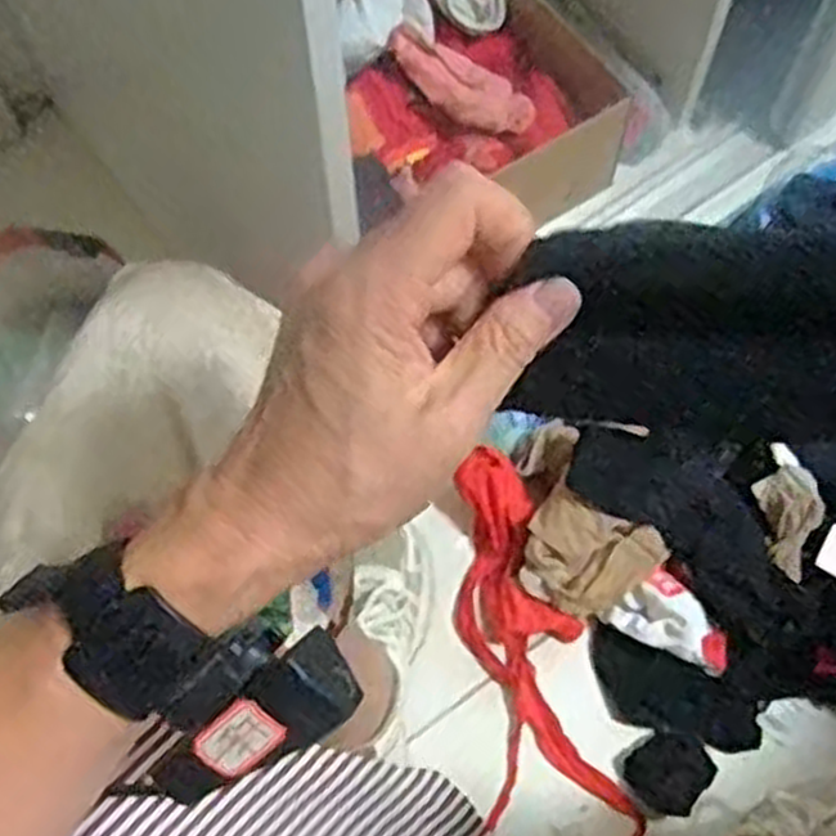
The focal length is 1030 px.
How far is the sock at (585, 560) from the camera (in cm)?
88.2
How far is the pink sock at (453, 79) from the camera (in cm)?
90.7
